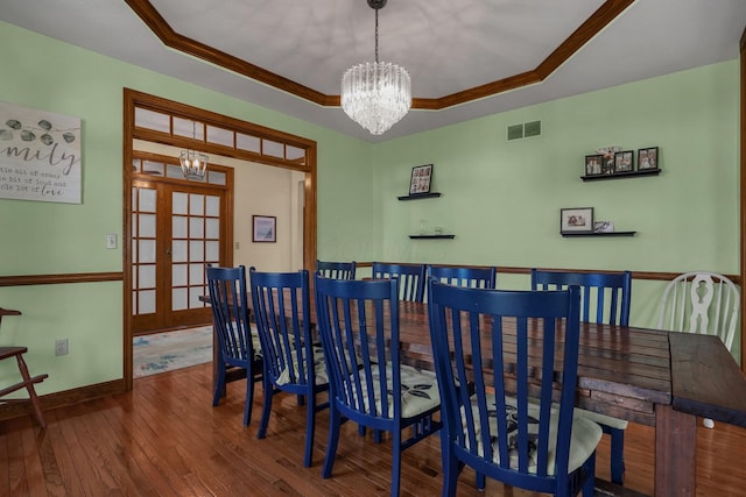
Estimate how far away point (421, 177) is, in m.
4.676
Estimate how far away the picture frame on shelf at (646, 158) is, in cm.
318.2
